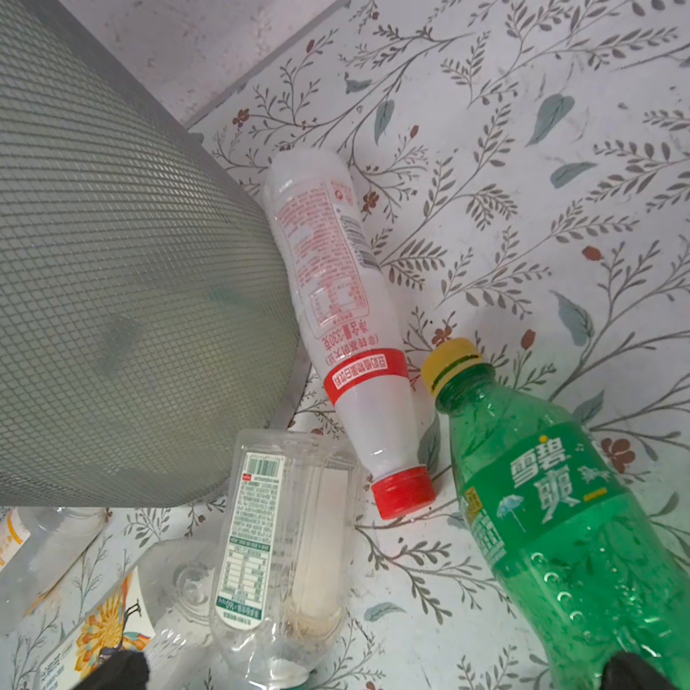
### The cap located at x=403, y=490 is the destination. Which way should the green bottle located at x=590, y=575 be pushed: left or right?
left

### Which way along the image's horizontal axis does the white bottle located at x=342, y=300 need to go to meet the green bottle located at x=590, y=575? Reply with left or right.
right

### Compared with the white bottle located at x=342, y=300, is the green bottle located at x=590, y=575 farther from the camera or closer to it?
closer

### To reach the white bottle located at x=342, y=300, does the gripper need to move down or up in the image?
up

### Would advancing the gripper 30 cm along its pointing direction carry the fingertips beyond the point level with the cap located at x=403, y=490? Yes or no?
yes

